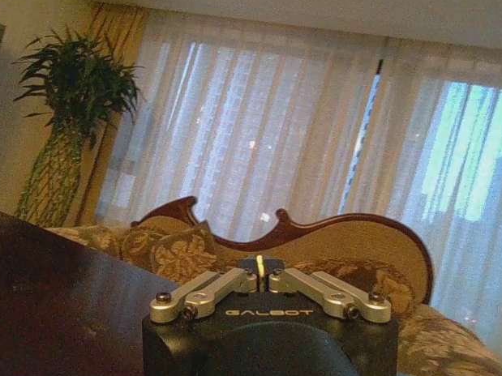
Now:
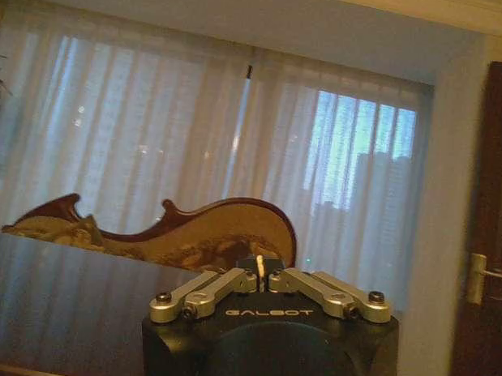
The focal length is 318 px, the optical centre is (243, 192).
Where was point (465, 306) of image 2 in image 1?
out of view
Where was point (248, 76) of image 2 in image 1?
[378, 72]
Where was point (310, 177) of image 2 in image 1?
[450, 191]
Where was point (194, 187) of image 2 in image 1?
[308, 194]
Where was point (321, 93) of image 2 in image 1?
[473, 87]
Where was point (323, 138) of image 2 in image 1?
[473, 143]
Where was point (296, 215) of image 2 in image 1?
[428, 236]
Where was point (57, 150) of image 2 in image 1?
[180, 151]
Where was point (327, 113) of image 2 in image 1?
[481, 111]
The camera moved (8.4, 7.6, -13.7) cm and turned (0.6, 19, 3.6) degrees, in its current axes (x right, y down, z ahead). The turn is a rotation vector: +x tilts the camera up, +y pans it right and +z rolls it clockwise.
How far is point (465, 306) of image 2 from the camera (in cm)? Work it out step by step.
Match in image 1: out of view, so can't triangulate
Estimated depth ≈ 150.4 cm
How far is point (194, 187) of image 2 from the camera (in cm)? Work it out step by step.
Match in image 1: (308, 194)
Lens distortion: small
With the camera's turn undone = (308, 194) rotated by (-0.6, -19, -3.6) degrees = (202, 197)
Parallax in y = 197 − 187 = 10 px
Pixels from centre = 197 − 192 = 5 px
Depth = (focal length × move down − pixels from centre × move ahead) / parallax = (318 × 7.6 − 5 × (-13.7)) / 10 = (2416.8 − (-68.5)) / 10 = 2485.3 / 10 = 248.5 cm
